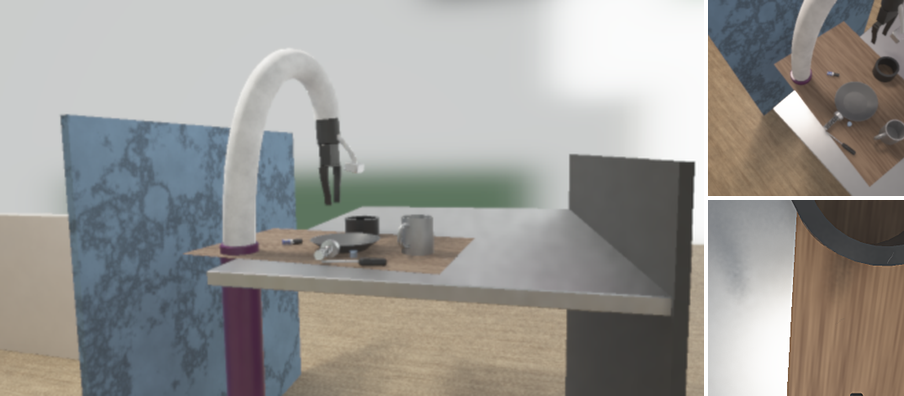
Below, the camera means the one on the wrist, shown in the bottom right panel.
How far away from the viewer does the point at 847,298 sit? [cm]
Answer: Close to 17.3 centimetres.
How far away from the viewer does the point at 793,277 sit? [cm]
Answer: Close to 17.1 centimetres.
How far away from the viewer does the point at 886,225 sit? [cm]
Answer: Close to 16.3 centimetres.
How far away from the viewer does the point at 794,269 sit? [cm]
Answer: Close to 17.0 centimetres.
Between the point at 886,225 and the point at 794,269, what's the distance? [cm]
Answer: approx 6.4 centimetres
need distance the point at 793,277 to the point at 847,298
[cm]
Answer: Just about 3.9 centimetres.
